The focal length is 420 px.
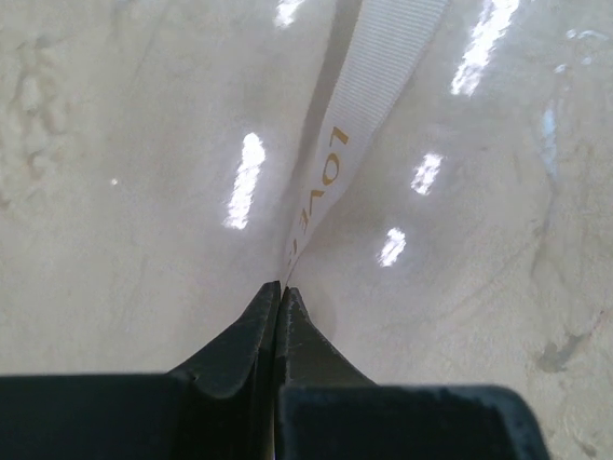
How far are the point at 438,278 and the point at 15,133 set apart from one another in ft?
0.560

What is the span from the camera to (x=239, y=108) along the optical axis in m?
0.144

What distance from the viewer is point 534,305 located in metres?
0.167

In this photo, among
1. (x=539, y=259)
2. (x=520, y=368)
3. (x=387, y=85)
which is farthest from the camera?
(x=520, y=368)

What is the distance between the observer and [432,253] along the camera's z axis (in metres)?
0.161

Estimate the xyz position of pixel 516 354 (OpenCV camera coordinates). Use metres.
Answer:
(0.089, 0.053, 0.177)

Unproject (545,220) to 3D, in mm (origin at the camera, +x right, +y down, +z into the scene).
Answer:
(87, -3, 152)

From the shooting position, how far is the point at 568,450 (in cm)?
19.7

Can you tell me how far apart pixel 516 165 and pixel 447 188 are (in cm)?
2.4

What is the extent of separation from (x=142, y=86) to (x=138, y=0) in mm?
27

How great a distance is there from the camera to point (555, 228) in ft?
0.501

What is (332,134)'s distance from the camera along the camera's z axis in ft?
0.442

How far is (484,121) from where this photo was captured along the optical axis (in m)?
0.139

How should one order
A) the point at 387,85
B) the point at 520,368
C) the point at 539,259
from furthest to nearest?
the point at 520,368, the point at 539,259, the point at 387,85

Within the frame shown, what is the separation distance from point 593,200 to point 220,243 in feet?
0.452

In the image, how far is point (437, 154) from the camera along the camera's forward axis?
145 millimetres

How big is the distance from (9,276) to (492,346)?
211 mm

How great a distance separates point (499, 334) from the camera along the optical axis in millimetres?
174

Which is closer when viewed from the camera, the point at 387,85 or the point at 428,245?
the point at 387,85

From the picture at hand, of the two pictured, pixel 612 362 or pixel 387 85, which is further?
pixel 612 362

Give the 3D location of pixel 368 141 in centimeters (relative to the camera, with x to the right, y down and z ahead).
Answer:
(2.0, -2.8, 13.4)

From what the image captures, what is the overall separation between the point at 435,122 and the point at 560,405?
141mm
